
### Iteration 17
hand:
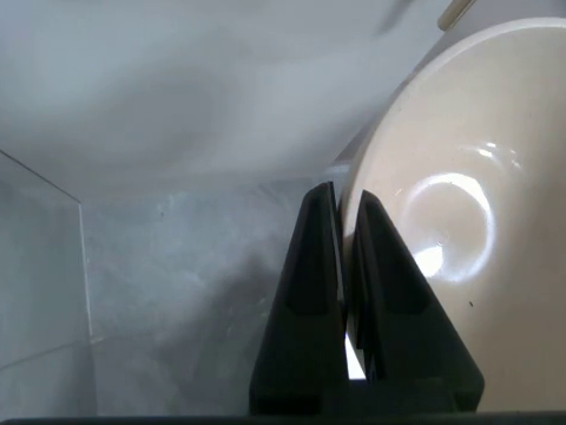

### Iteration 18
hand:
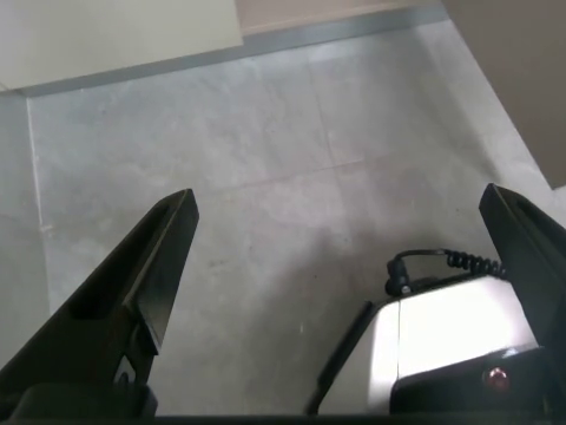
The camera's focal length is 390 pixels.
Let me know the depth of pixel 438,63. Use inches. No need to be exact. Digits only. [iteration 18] 31
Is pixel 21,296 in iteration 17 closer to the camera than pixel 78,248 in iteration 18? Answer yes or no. yes
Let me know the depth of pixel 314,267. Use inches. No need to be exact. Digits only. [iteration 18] 28
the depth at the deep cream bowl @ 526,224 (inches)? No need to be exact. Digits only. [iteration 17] 6
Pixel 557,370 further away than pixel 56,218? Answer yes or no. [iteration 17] no
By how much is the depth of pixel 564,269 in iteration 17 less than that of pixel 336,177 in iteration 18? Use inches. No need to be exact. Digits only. 23
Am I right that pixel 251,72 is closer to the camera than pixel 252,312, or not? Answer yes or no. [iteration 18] no
